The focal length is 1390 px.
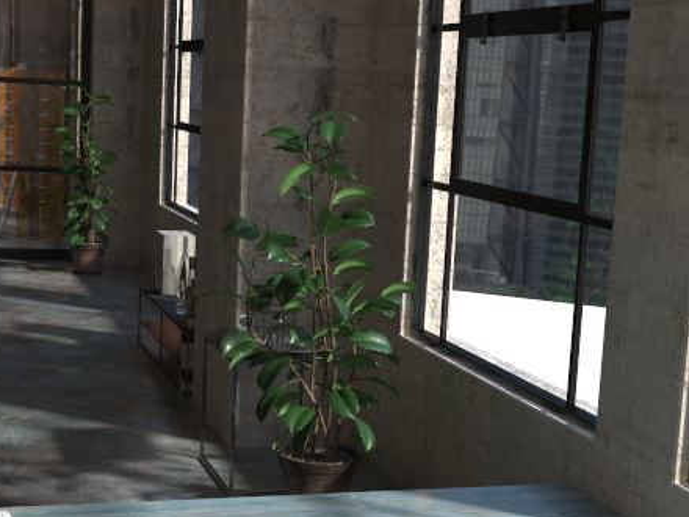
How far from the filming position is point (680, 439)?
369cm

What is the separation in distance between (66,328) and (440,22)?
433 centimetres

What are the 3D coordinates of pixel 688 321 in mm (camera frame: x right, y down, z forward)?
(913, 168, 3657)

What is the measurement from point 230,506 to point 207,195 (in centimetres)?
312

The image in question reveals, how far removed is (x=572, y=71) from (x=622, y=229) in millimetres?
716

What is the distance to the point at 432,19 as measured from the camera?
567 centimetres

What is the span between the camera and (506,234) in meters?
4.97

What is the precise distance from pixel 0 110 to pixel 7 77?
0.29m

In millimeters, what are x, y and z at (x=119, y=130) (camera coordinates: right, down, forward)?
(-1953, -1105, 12249)

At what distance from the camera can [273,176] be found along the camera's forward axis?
20.3 ft

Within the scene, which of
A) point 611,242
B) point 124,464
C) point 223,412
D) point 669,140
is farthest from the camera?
point 223,412

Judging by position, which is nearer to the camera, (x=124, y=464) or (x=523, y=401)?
(x=523, y=401)

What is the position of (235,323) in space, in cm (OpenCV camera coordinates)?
(-49, 29, 622)

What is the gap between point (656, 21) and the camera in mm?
3847

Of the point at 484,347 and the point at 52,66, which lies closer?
the point at 484,347

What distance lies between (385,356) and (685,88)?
205 cm

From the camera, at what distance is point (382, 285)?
19.8ft

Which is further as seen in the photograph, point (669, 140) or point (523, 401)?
point (523, 401)

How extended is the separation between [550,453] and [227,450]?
2.17 m

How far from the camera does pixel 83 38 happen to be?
12282 millimetres

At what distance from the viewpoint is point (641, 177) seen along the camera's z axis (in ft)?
12.8

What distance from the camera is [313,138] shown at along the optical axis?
621cm

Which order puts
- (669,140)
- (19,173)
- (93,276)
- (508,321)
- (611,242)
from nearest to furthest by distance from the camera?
1. (669,140)
2. (611,242)
3. (508,321)
4. (93,276)
5. (19,173)
